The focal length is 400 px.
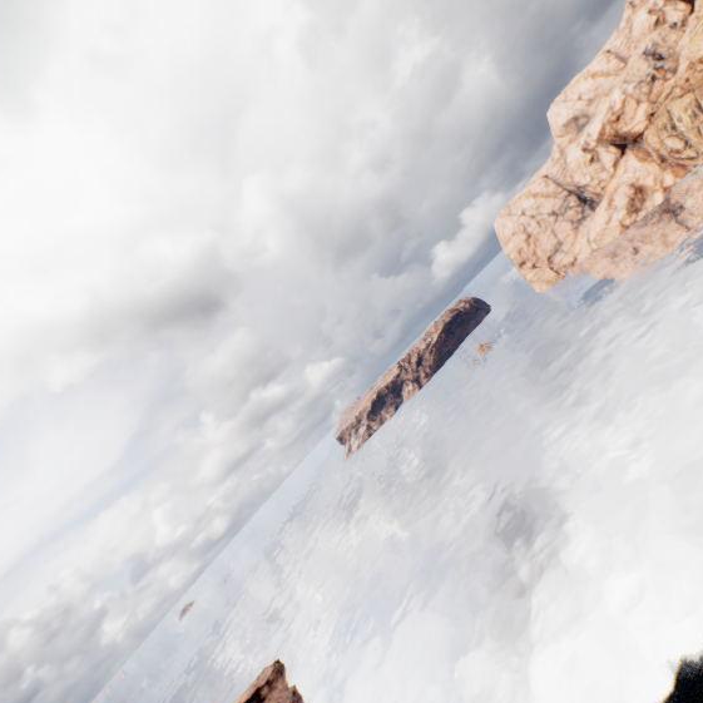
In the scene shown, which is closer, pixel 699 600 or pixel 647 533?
pixel 699 600

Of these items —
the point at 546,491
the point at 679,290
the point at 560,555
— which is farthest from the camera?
the point at 679,290

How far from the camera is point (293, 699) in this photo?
58.5m

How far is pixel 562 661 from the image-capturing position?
3138cm

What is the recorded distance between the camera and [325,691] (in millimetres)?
54878

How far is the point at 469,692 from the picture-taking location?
118 ft

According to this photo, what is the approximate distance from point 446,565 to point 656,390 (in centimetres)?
3431

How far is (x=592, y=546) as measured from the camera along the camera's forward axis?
37.5 metres

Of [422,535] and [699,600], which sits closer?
[699,600]

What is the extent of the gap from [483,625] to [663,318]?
48.8 meters

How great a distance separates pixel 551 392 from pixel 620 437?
23.6 m

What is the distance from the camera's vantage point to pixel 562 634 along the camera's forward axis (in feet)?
109

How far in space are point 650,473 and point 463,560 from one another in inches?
994

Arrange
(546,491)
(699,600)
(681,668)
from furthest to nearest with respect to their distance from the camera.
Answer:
(546,491), (699,600), (681,668)

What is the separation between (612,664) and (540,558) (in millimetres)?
13457

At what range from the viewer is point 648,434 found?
43078 millimetres

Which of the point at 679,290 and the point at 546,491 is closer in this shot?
the point at 546,491

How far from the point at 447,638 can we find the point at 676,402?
35.4m

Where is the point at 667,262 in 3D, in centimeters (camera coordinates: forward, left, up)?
(7212, -5578, 1561)

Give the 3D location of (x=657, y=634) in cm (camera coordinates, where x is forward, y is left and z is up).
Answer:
(2748, -2100, -1948)

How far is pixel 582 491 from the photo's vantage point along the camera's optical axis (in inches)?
1748

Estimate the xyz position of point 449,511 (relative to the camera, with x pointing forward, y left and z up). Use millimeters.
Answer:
(66101, -16202, -26625)

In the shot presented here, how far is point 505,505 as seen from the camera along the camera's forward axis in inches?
2138
